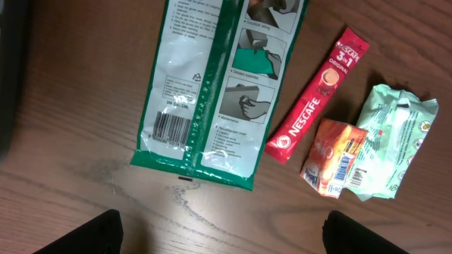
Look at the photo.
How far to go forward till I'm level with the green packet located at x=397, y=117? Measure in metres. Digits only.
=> 0.174
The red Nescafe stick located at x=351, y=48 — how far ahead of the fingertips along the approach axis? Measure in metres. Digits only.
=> 0.200
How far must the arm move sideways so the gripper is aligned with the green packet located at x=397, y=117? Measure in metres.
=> right by 0.189
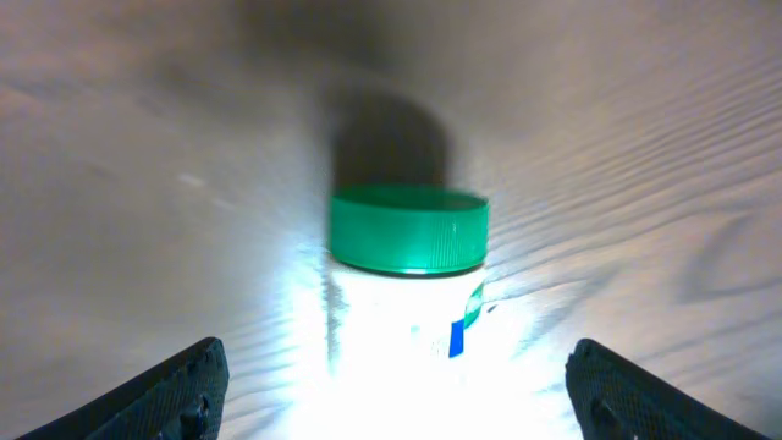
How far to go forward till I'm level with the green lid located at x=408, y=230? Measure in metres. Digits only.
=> 0.048
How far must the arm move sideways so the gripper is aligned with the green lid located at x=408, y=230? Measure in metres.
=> right by 0.006
